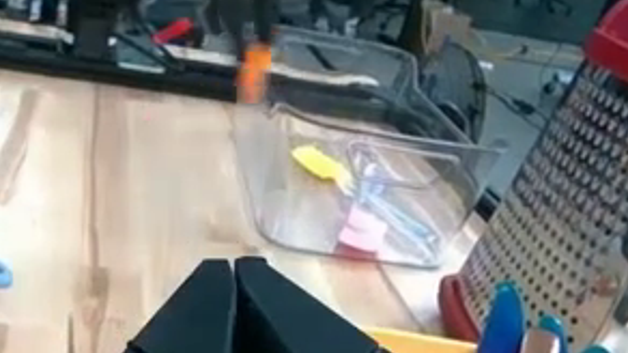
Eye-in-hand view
<question>Pixel (112, 265) and pixel (265, 145): which one is nearer to the camera?</question>
<answer>pixel (112, 265)</answer>
<question>how far pixel (502, 57) from pixel (91, 7)
Answer in m. Digits only.</question>
<answer>3.369</answer>
<question>How far is it from pixel (308, 162) over to pixel (112, 265)? Answer in m. Digits only.</question>
<answer>0.150</answer>
<question>If you measured from the camera, would pixel (308, 162) or pixel (216, 330) be closer?</question>
<answer>pixel (216, 330)</answer>
<question>Please determine how far apart pixel (41, 207) and pixel (216, 330) are. Answer in m. Digits only.</question>
<answer>0.434</answer>
<question>Tell me how far into the scene pixel (91, 7) sits, measured from the camera. Answer in m. Digits only.</question>
<answer>0.708</answer>
